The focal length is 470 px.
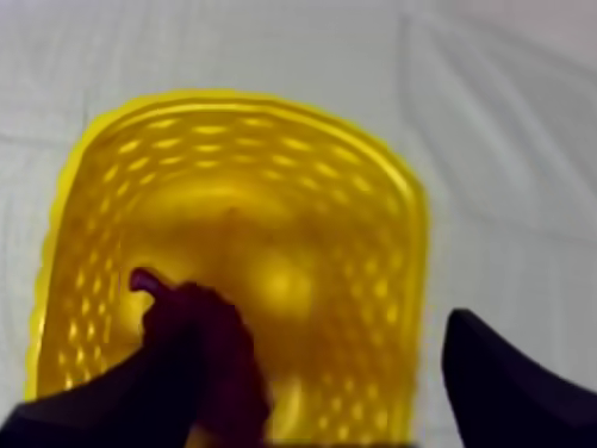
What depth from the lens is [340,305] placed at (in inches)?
11.01

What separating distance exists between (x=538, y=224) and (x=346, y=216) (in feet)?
0.693

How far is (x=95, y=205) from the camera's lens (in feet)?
0.713

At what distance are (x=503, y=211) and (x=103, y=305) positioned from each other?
0.318 metres

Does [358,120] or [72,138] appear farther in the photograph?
[358,120]

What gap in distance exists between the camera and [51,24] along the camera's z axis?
315mm

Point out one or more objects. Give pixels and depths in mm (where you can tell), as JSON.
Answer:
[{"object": "basket", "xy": [229, 101], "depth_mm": 225}, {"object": "grapes", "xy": [215, 350]}]

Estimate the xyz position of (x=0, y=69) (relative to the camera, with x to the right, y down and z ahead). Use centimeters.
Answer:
(-24.0, -12.1, 29.9)

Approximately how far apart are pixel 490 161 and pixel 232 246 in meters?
0.232

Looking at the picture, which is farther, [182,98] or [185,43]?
[185,43]

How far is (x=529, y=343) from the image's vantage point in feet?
1.149

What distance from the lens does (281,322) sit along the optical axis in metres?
0.301

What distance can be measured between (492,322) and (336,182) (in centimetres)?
18.7

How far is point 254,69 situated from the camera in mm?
344

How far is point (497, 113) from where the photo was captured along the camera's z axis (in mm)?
391

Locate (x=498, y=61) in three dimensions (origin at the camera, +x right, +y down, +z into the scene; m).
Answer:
(0.195, -0.162, 0.407)

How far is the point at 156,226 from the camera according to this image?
288 mm

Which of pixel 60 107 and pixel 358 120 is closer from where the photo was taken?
pixel 60 107
